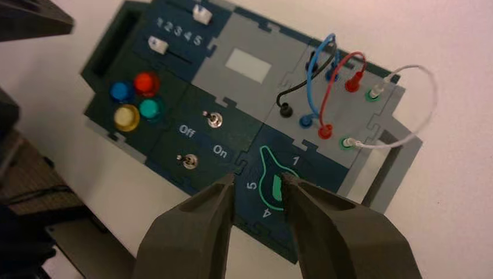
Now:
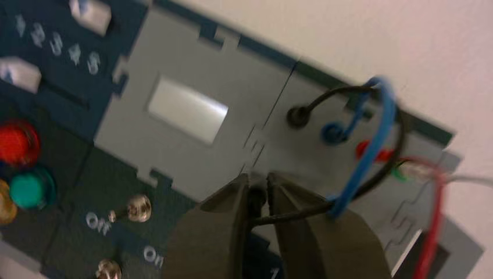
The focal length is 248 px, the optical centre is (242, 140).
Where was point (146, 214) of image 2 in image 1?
[219, 123]
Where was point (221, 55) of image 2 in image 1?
[270, 36]
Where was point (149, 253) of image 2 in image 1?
[217, 149]
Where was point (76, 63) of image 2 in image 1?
[188, 40]
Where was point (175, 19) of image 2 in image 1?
[246, 18]
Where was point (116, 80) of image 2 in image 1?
[209, 48]
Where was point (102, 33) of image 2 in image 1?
[206, 24]
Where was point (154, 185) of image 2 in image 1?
[225, 106]
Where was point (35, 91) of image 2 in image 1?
[163, 54]
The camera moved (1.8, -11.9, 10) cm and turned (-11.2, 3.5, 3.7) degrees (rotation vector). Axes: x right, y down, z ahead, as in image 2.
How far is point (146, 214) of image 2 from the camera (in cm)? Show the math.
Match in image 1: (219, 123)
Lens distortion: small
Without the rotation = (219, 123) rotated by (11.2, -3.5, -3.7) degrees = (200, 75)
Disparity in y = 75 - 214 = -139 px
Pixels from centre = 75 - 140 = -65 px
Depth = (focal length × move down - pixels from centre × move ahead) / disparity = (248 × (-11.9) - (-65) × 10) / (-139) = (-2951.2 - (-650)) / (-139) = -2301.2 / (-139) = 16.6 cm
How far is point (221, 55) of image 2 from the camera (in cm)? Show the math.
Match in image 1: (270, 36)
Lens distortion: small
Without the rotation = (270, 36) rotated by (11.2, -3.5, -3.7) degrees = (248, -28)
Disparity in y = -28 - 55 = -83 px
Pixels from centre = -28 - 140 = -168 px
Depth = (focal length × move down - pixels from centre × move ahead) / disparity = (248 × (-11.9) - (-168) × 10) / (-83) = (-2951.2 - (-1680)) / (-83) = -1271.2 / (-83) = 15.3 cm
